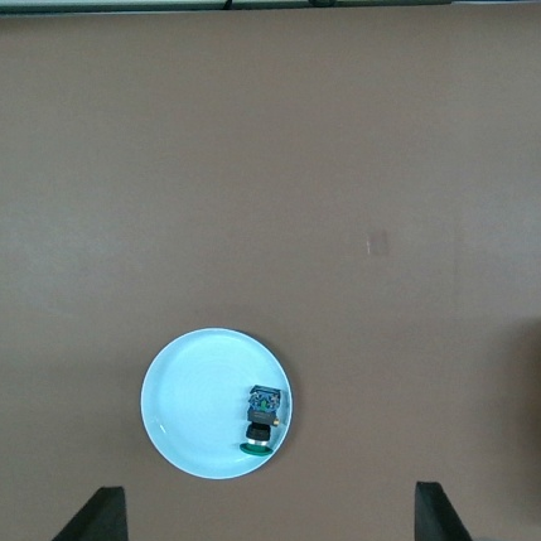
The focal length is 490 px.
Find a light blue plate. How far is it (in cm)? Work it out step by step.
Location: (201, 378)
Endpoints: (216, 328), (216, 478)
Size in the image = 478 − 328 = 150 px
Physical size ≈ 18.4 cm
Depth = focal length × physical size / size in the image = 490 × 18.4 / 150 = 60.1 cm
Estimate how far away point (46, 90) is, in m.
0.603
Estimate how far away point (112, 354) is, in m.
0.611
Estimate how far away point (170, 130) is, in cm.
59.6
